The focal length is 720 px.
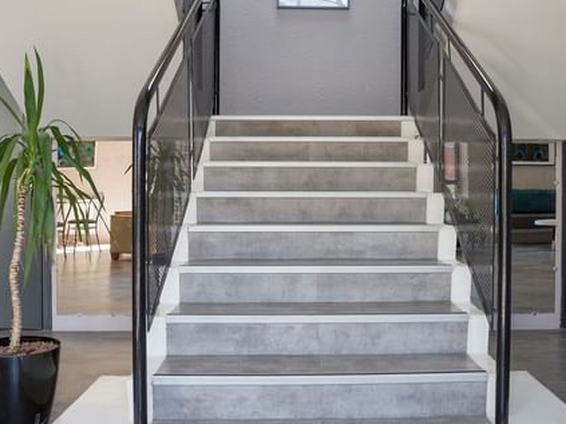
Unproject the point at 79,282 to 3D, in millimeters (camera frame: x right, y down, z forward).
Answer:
(-1597, 557, 5754)

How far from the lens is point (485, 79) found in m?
2.99

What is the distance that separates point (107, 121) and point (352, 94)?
2019mm

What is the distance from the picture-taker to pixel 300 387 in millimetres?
2806

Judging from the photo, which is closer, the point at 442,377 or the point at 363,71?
the point at 442,377

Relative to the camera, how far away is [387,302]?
338cm

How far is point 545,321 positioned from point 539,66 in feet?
7.48

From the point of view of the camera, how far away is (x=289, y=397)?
281 centimetres

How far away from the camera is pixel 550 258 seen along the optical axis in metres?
5.77

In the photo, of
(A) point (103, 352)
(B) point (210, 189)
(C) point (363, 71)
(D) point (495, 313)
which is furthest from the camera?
(C) point (363, 71)

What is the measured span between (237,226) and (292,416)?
118 cm

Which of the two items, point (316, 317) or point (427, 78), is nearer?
point (316, 317)

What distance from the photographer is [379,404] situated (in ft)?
9.27

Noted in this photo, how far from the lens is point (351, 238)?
3655mm

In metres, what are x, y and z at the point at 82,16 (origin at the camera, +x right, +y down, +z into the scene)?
(-1.18, -1.15, 4.28)

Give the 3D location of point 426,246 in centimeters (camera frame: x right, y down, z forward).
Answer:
(73, 18, 365)

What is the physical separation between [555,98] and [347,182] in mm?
1694

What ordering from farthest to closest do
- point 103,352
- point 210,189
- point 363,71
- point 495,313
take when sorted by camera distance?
point 363,71
point 103,352
point 210,189
point 495,313

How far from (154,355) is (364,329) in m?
0.90

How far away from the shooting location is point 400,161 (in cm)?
448

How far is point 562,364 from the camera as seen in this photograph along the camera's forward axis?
458cm

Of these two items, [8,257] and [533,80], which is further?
[8,257]

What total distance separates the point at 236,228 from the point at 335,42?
2.76m
